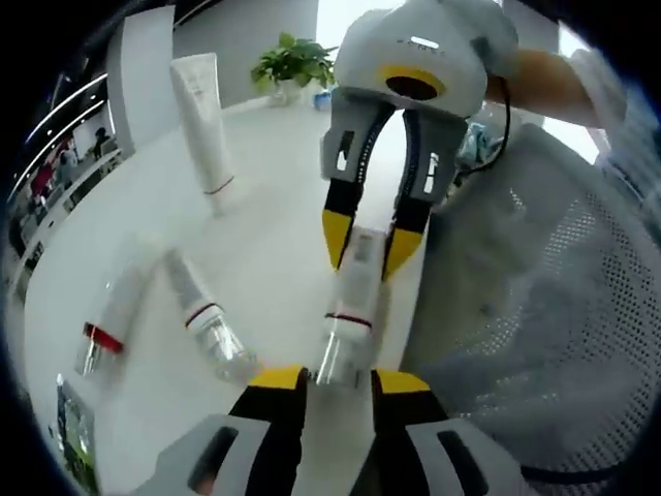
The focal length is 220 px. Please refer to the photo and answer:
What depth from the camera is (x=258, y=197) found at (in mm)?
242

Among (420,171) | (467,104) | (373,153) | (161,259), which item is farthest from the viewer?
(373,153)

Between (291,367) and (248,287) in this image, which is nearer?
(291,367)

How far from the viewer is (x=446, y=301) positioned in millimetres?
157

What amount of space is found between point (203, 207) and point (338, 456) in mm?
292

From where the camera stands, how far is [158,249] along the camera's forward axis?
0.19 metres

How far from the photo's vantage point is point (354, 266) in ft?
0.47

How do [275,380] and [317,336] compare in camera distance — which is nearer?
[275,380]

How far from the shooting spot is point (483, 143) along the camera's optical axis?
100.2 cm

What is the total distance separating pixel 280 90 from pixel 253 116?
0.697 ft

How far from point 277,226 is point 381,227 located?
4.12 inches

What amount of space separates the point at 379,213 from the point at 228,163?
17.7 centimetres

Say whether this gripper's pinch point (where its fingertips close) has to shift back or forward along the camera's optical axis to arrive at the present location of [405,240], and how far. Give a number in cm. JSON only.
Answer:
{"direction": "forward", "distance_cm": 2.2}

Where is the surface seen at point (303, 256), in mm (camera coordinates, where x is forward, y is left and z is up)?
(186, 33, 10)

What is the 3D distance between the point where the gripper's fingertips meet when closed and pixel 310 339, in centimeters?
2.5

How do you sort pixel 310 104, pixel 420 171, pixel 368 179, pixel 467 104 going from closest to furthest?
pixel 467 104
pixel 420 171
pixel 368 179
pixel 310 104

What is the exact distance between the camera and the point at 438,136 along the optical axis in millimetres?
111

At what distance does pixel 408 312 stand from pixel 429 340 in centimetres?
2.7

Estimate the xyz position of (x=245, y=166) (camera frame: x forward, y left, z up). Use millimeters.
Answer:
(302, 155, 165)

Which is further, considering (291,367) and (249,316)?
(249,316)

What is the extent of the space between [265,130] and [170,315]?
19.22 inches

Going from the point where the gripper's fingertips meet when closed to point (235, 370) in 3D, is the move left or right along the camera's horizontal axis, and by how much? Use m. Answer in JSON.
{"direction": "left", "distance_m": 0.065}

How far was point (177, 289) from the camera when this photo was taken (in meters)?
0.12

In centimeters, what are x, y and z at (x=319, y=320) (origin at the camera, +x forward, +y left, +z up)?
(15.0, 1.5, -3.7)

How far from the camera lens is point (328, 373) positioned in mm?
108

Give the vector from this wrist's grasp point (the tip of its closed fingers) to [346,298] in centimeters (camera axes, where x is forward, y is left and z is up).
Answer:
(0.5, -0.6, 3.3)

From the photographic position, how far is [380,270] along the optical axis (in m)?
0.15
